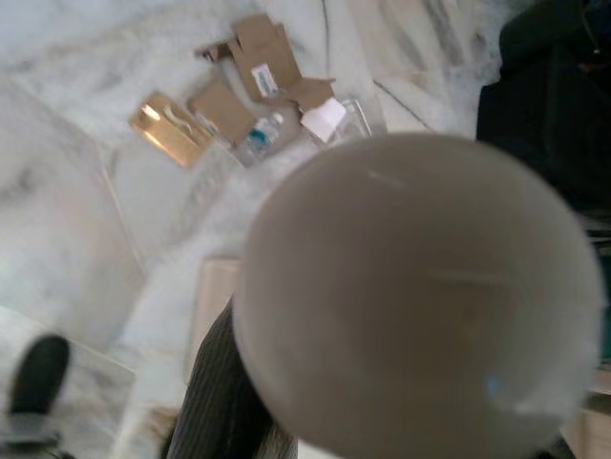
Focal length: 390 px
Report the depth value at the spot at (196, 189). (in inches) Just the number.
29.5
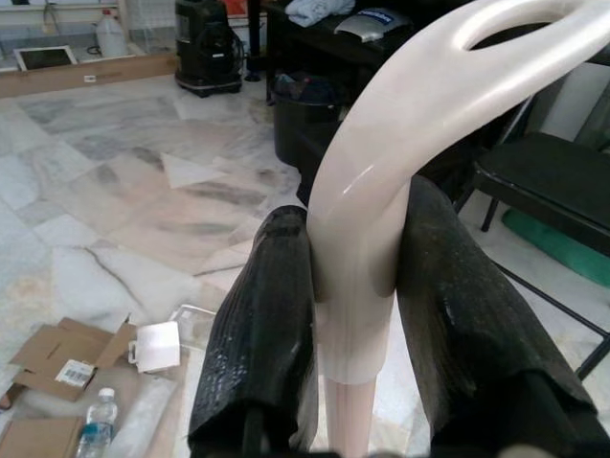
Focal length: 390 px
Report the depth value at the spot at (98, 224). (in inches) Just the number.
43.4
